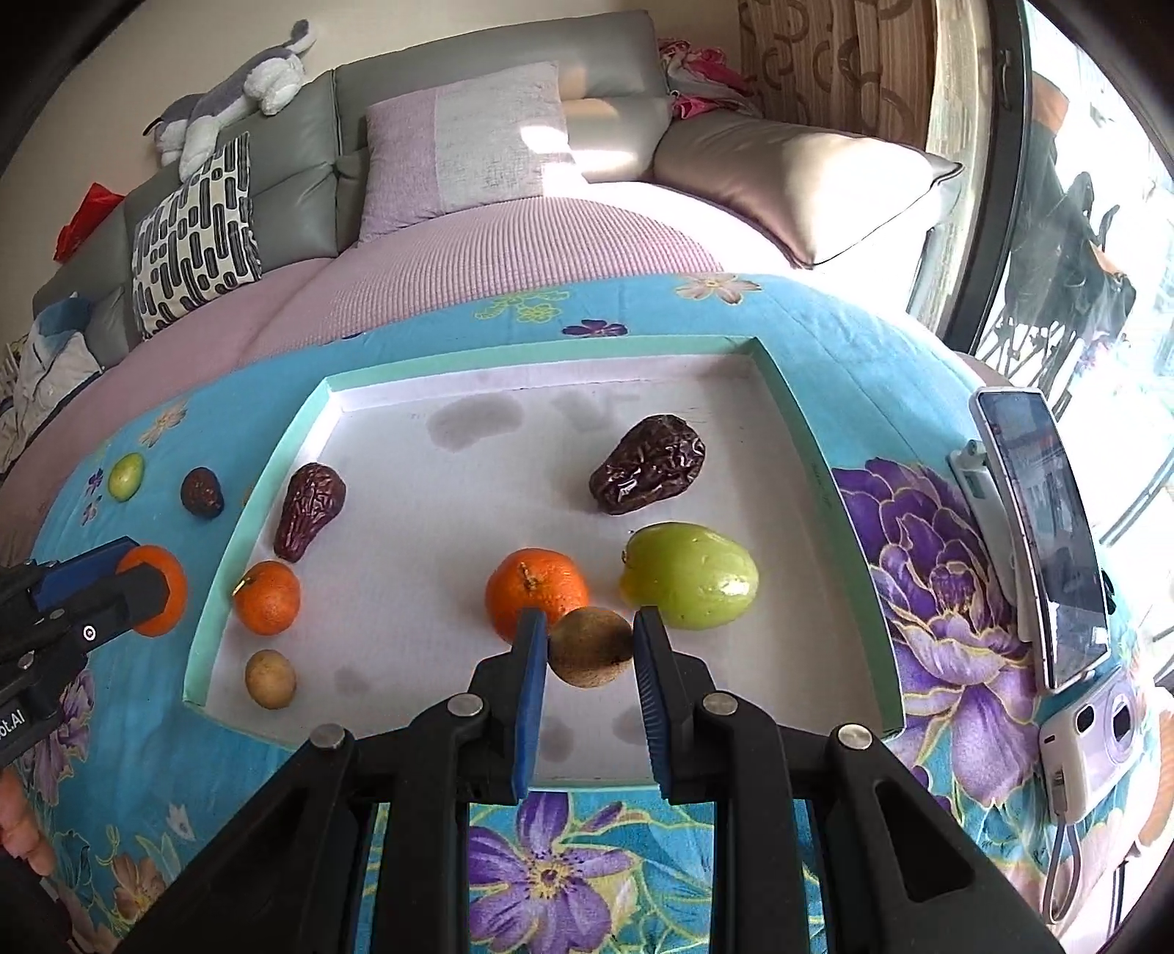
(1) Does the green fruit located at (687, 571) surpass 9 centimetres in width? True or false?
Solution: false
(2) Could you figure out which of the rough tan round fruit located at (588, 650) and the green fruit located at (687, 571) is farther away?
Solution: green fruit
